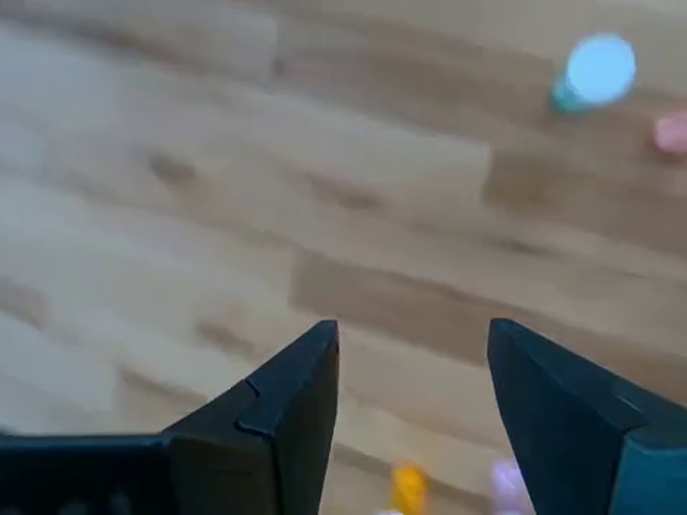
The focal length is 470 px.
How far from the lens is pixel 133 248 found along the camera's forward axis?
345 mm

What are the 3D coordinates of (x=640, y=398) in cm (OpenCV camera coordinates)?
(4.4, 2.1, 6.5)

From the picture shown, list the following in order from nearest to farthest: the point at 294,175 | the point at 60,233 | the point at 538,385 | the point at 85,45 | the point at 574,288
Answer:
the point at 538,385
the point at 574,288
the point at 294,175
the point at 85,45
the point at 60,233

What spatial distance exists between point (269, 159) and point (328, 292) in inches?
3.72

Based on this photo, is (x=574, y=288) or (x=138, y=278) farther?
(x=138, y=278)

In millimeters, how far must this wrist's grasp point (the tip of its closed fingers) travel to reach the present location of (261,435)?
58

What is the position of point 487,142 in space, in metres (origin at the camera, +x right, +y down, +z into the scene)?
(0.084, -0.067, 0.266)

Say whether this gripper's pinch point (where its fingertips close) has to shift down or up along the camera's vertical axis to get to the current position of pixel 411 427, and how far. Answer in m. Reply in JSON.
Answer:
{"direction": "down", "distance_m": 0.096}

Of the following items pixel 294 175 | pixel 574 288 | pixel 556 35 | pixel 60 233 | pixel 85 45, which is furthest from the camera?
pixel 60 233

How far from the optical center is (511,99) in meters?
0.258

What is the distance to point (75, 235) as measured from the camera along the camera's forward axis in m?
0.357

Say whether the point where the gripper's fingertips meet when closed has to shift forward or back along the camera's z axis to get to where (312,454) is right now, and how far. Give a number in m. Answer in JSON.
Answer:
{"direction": "back", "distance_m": 0.029}

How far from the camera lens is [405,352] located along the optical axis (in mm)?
302

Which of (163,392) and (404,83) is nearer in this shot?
(404,83)

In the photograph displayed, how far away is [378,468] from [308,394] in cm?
28.0

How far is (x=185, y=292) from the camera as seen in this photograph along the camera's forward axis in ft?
1.116

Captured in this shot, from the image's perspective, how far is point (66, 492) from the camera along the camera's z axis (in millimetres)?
38

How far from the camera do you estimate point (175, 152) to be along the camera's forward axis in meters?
0.322

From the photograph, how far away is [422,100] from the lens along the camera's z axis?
0.272m

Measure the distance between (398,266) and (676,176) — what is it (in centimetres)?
16.5

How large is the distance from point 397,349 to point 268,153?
0.152m

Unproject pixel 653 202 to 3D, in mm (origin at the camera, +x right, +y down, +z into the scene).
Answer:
(173, -31, 246)

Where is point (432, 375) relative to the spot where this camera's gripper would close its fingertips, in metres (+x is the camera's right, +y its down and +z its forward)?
(0.040, 0.059, 0.192)

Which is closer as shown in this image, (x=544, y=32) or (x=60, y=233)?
(x=544, y=32)

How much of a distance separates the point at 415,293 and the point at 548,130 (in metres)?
0.124

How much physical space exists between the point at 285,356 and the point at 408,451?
0.860 ft

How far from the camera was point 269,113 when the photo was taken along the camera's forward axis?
0.299m
